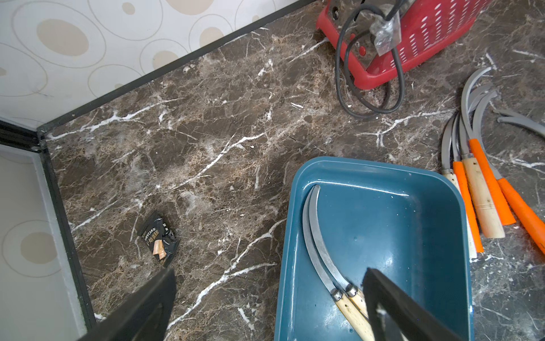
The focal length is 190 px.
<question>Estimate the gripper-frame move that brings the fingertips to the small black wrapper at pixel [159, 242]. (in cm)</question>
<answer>Left by 18.4 centimeters, down by 15.5 centimeters and forward by 17.0 centimeters.</answer>
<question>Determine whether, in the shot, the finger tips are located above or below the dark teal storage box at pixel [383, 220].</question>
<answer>Below.</answer>
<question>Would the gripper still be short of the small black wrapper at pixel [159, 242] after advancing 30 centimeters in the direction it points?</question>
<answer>No.</answer>
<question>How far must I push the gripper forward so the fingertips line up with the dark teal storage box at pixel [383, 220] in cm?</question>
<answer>19.6 centimeters.</answer>
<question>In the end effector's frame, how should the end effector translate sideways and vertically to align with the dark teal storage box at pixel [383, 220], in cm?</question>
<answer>Right by 19.8 centimeters and down by 13.6 centimeters.</answer>
